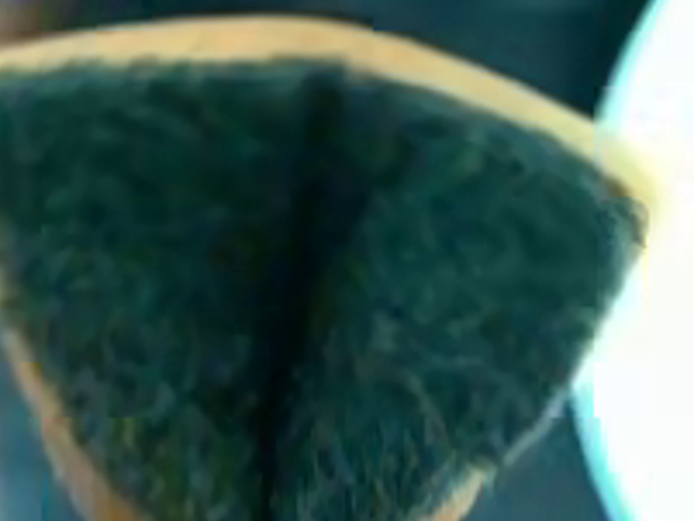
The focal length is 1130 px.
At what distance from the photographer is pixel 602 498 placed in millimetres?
227

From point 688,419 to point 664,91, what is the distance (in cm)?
6.3

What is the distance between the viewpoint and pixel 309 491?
3.06 inches

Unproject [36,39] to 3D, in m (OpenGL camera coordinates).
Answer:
(-0.055, 0.039, -0.194)

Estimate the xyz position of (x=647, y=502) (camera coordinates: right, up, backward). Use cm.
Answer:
(5.7, -4.6, -22.6)

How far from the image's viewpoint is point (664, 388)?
0.726 feet

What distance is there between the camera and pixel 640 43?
0.207 metres

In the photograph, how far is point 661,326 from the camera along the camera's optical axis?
0.716 ft

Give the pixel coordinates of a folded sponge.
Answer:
[281, 281]

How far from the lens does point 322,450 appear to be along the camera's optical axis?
78mm

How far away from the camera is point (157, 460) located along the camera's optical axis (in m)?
0.077

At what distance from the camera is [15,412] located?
0.206 metres
